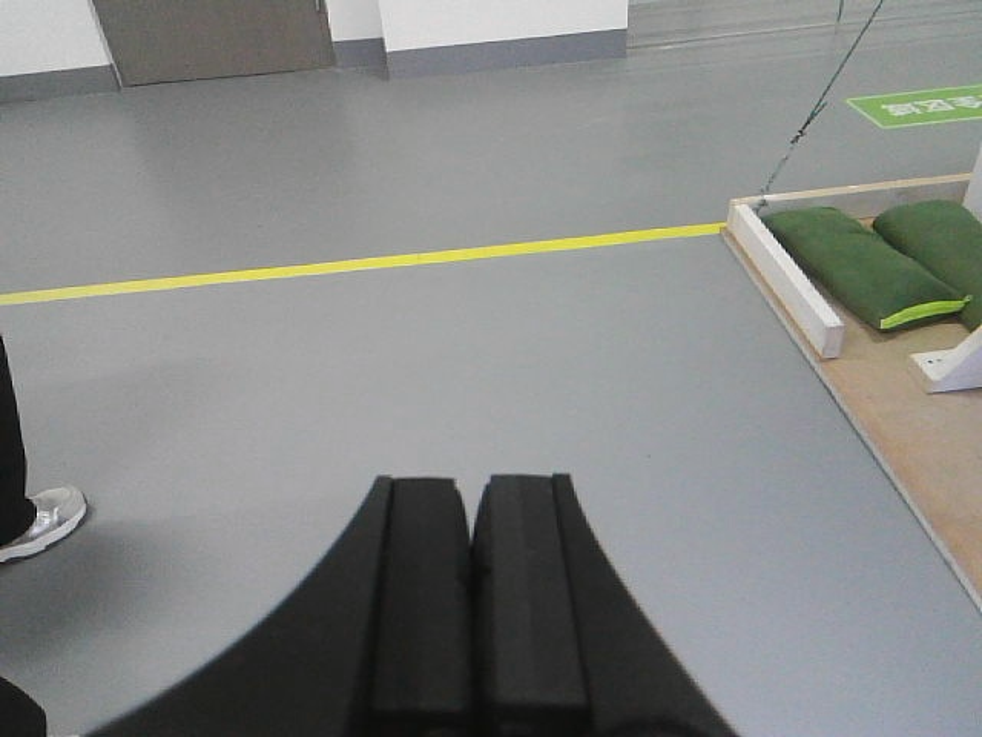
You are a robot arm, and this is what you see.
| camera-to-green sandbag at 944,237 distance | 1.591 metres |
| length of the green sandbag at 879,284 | 0.407 metres |
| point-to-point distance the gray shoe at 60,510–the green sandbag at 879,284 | 1.526 metres |
